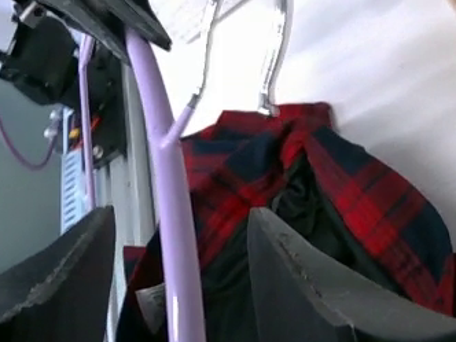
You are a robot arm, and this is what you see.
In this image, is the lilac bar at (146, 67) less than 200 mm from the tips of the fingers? Yes.
